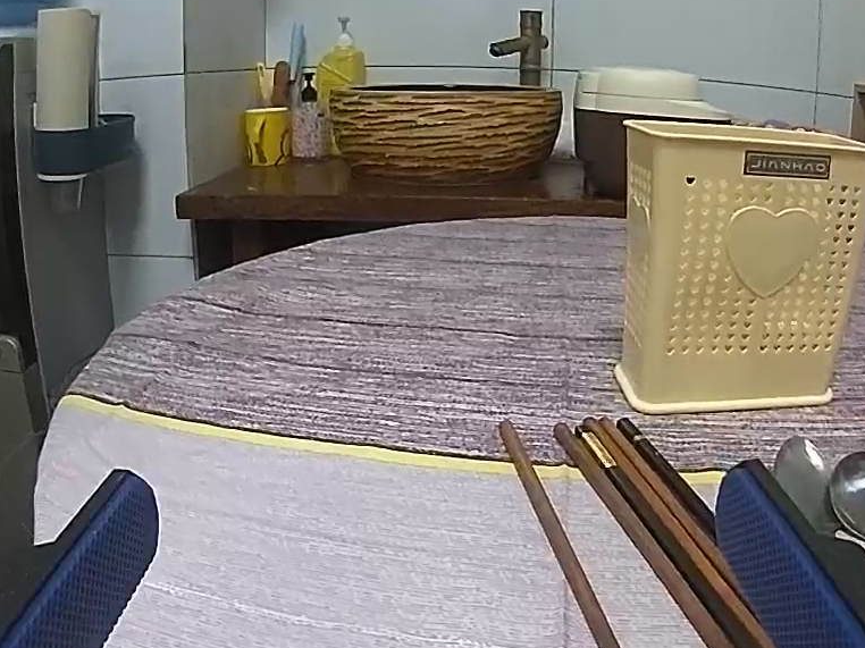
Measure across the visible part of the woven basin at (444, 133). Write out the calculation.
Actual size ≈ 13.9 cm
Opposite edges: (445, 85), (445, 179)
Size in the image = 179 − 85 = 94 px
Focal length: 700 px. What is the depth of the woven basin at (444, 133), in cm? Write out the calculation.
Distance from the camera = focal length × actual size ÷ size in the image = 700 × 13.9 ÷ 94 = 103.5 cm
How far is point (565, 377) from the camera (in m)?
0.419
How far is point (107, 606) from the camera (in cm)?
8.4
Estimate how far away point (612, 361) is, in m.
0.440
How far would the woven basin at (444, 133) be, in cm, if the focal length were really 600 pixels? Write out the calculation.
Distance from the camera = focal length × actual size ÷ size in the image = 600 × 13.9 ÷ 94 = 88.7 cm
